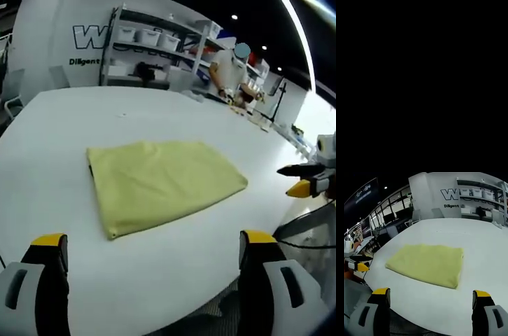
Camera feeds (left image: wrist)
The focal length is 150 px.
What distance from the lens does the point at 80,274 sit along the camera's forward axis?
0.13 metres

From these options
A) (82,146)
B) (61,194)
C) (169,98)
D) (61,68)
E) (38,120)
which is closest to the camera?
(61,194)

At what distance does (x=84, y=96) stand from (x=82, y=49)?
6.491ft

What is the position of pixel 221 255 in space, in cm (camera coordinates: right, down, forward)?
(9.2, 14.6, 20.6)

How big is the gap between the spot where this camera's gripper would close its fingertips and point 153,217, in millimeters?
115

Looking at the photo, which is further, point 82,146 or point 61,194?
point 82,146

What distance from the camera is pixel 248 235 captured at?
91 mm

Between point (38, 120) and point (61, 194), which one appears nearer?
point (61, 194)

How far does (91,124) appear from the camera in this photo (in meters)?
0.42

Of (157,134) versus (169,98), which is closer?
(157,134)

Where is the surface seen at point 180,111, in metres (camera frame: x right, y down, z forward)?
(0.071, -0.291, 0.732)

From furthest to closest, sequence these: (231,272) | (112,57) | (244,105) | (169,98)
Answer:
(244,105)
(112,57)
(169,98)
(231,272)

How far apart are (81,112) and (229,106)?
5.069 ft

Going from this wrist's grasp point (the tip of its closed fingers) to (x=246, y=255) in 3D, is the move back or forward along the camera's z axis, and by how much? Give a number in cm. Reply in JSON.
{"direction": "back", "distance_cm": 5.0}

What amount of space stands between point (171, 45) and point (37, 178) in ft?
8.15

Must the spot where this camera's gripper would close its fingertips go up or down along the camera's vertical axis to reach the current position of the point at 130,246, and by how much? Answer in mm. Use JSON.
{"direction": "down", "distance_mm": 62}

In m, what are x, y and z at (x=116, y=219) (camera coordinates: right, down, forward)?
(-0.078, 0.080, 0.210)

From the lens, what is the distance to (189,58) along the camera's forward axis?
78.61 inches

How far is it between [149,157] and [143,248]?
0.21 m

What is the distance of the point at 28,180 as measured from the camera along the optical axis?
0.644 feet

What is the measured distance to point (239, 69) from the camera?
4.342 feet

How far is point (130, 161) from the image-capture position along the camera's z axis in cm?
32.2

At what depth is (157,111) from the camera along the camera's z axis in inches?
25.67

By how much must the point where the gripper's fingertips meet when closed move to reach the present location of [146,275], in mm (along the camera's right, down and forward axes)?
(-11, 93, 36)

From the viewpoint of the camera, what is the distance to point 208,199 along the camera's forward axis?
299 millimetres

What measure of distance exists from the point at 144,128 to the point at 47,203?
1.210ft

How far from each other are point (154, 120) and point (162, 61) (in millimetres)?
2676
